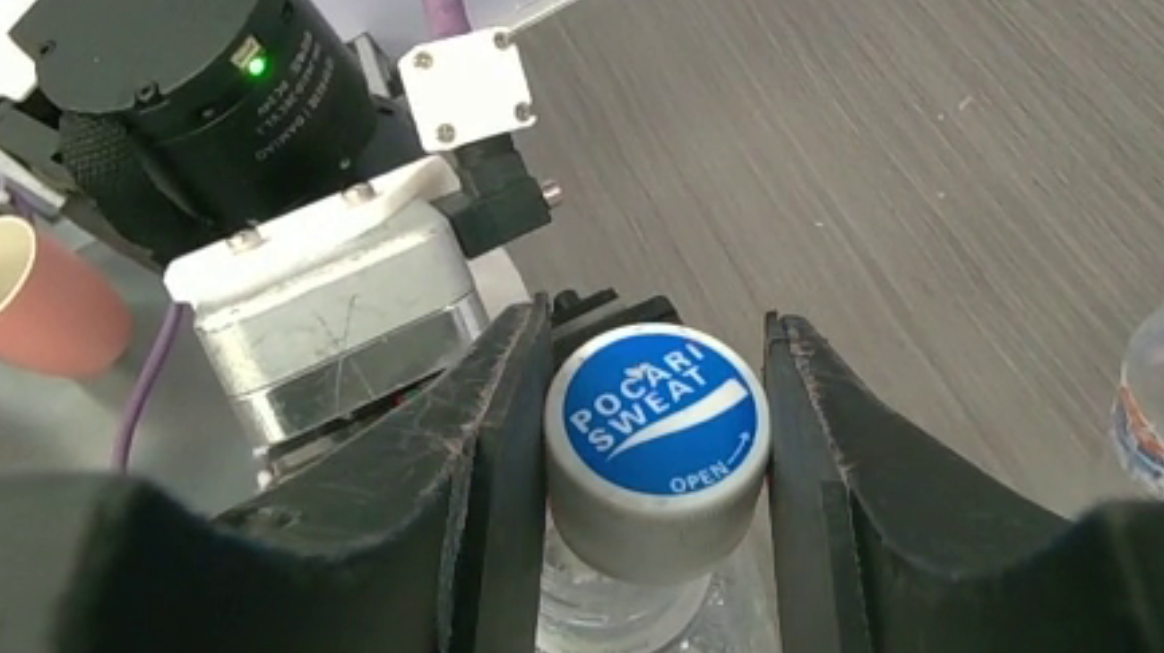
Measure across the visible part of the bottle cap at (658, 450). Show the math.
Physical span ≈ 3.2 cm
Edge pixels: (658, 326), (658, 581)
Span in pixels = 581 - 326 = 255 px
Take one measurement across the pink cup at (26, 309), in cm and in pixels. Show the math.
Physical span ≈ 8.1 cm
Edge pixels: (8, 362), (52, 240)
Span in pixels = √((52 - 8)² + (362 - 240)²) = 130 px
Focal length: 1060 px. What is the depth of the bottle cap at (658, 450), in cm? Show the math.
Depth = focal length · physical span / span in pixels = 1060 · 3.2 / 255 = 13.3 cm
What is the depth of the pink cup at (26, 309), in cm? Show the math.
Depth = focal length · physical span / span in pixels = 1060 · 8.1 / 130 = 66.0 cm
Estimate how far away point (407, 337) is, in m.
0.168
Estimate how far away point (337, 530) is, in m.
0.071
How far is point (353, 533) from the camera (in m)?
0.071
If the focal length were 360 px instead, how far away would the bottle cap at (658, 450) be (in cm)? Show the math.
Depth = focal length · physical span / span in pixels = 360 · 3.2 / 255 = 4.5 cm
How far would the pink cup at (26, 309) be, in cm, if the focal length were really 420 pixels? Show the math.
Depth = focal length · physical span / span in pixels = 420 · 8.1 / 130 = 26.2 cm
